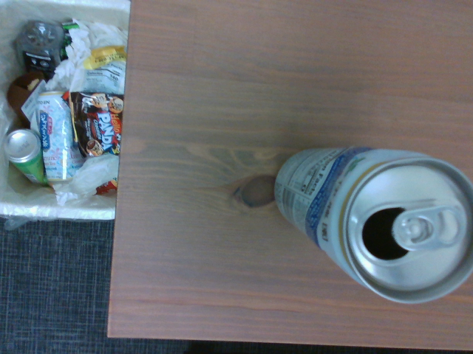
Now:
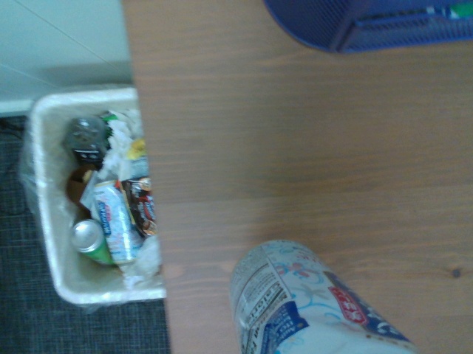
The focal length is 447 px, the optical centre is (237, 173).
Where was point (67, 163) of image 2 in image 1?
[14, 66]
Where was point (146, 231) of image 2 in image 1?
[89, 151]
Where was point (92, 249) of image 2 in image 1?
[26, 160]
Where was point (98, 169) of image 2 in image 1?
[47, 80]
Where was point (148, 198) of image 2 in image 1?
[98, 115]
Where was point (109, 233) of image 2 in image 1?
[47, 147]
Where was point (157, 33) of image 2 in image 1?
out of view
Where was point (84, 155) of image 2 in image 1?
[35, 60]
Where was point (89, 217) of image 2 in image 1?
[28, 127]
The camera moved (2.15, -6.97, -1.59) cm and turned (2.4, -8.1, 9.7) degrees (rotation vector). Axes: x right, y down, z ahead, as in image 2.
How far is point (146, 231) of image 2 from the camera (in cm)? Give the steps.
Same point in image 1: (89, 151)
Lens distortion: small
With the camera's turn undone = (89, 151) rotated by (-2.4, 8.1, -9.7) degrees = (156, 189)
Shift in y = 189 - 231 = -42 px
Pixels from centre = 189 - 173 = 16 px
Depth = (focal length * move down - pixels from centre * move ahead) / shift = (447 * (-6.97) - 16 * (-1.59)) / (-42) = (-3115.59 - (-25.44)) / (-42) = -3090.15 / (-42) = 73.6 cm
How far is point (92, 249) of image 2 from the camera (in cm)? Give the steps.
Same point in image 1: (26, 160)
Lens distortion: small
With the camera's turn undone = (26, 160) rotated by (-2.4, 8.1, -9.7) degrees = (101, 208)
Shift in y = 208 - 249 = -41 px
Pixels from centre = 208 - 173 = 35 px
Depth = (focal length * move down - pixels from centre * move ahead) / shift = (447 * (-6.97) - 35 * (-1.59)) / (-41) = (-3115.59 - (-55.65)) / (-41) = -3059.94 / (-41) = 74.6 cm
